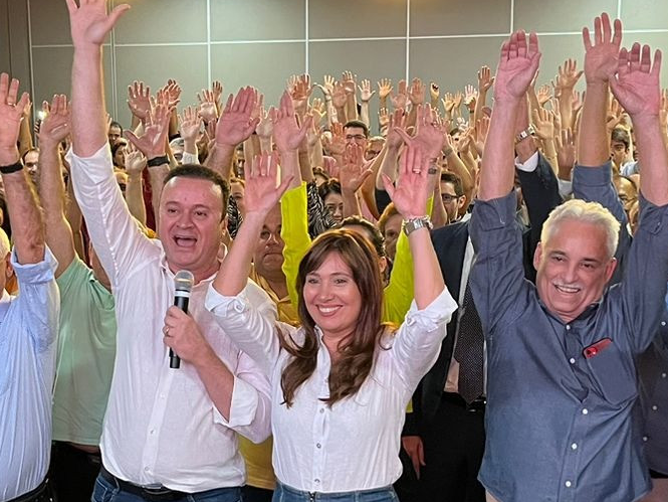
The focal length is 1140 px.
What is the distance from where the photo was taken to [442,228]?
3753 mm

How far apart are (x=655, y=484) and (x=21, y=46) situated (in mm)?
12838

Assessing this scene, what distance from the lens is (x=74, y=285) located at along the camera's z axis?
3492 mm

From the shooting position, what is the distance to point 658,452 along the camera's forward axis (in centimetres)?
322

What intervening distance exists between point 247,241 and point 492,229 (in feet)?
1.99

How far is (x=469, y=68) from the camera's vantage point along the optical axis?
14304mm

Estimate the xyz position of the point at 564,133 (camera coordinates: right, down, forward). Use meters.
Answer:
(1.19, -0.60, 6.15)

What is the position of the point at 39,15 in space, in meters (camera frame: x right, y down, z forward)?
(-3.80, -3.03, 14.60)

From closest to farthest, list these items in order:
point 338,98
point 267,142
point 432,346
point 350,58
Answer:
point 432,346
point 267,142
point 338,98
point 350,58

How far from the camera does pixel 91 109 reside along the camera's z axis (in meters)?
2.82

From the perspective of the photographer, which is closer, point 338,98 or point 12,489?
point 12,489

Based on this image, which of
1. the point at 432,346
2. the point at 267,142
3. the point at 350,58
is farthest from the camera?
the point at 350,58

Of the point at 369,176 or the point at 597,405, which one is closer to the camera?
the point at 597,405

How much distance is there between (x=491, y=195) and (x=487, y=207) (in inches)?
1.4

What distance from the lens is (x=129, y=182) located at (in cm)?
464

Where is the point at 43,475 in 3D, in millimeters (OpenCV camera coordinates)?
(-805, 621, 3062)

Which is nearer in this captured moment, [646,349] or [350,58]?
[646,349]

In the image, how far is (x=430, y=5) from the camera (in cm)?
1428

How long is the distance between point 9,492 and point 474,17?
1209 cm

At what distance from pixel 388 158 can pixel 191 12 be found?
942 centimetres

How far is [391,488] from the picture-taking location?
2.64 m

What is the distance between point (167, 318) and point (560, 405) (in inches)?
37.5

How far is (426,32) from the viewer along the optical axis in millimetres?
14339
